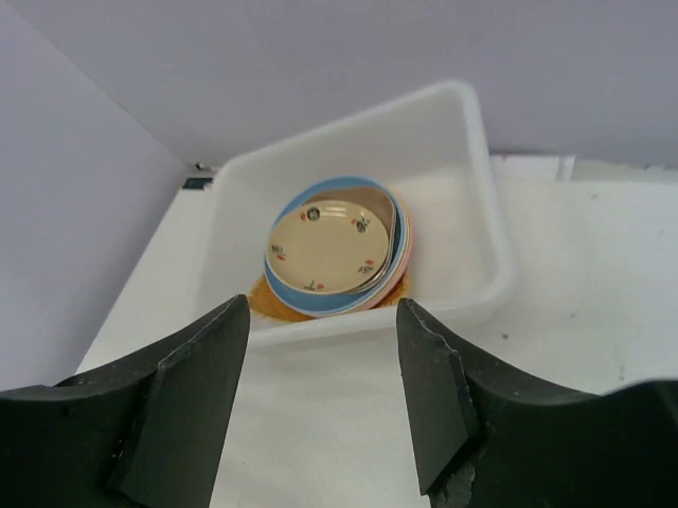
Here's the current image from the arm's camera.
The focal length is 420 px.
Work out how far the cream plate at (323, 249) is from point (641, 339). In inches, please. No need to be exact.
about 14 in
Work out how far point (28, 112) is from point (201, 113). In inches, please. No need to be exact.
about 11 in
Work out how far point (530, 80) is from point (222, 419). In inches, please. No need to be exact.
about 20 in
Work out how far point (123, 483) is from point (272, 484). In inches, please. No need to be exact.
about 19 in
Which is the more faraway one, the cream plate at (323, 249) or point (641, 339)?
the cream plate at (323, 249)
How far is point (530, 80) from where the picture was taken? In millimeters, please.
about 466 mm
